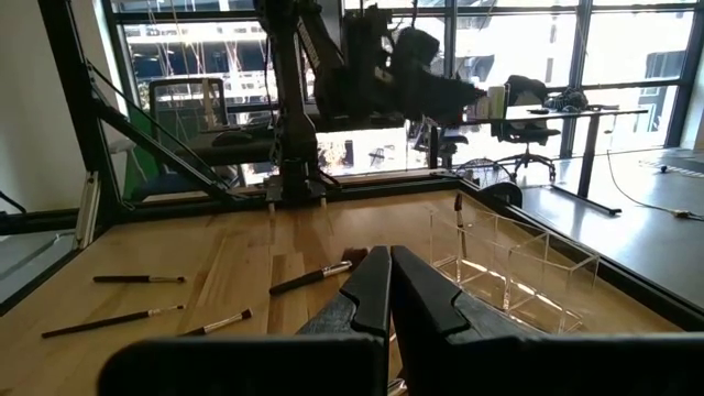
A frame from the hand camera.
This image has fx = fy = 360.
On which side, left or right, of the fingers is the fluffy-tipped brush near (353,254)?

Looks like left.

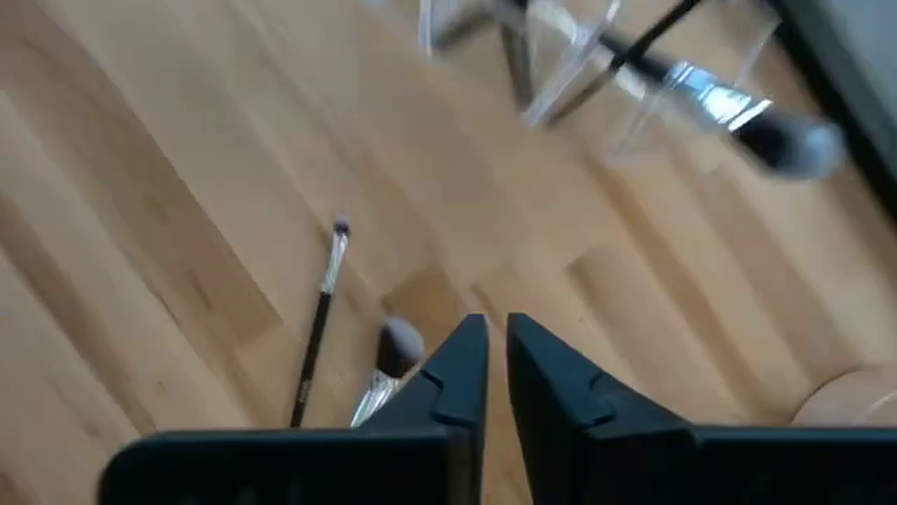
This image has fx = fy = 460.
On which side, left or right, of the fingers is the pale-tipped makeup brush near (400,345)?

Looks like left.

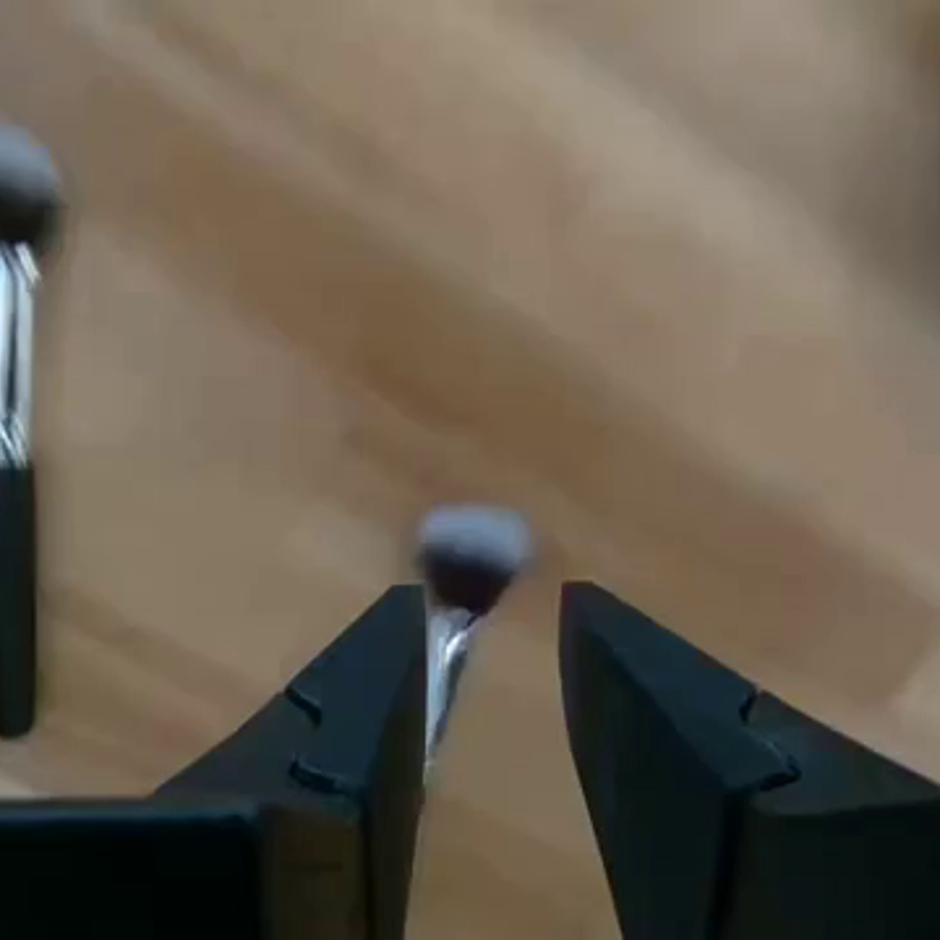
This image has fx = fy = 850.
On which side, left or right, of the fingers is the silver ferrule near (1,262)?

Looks like left.

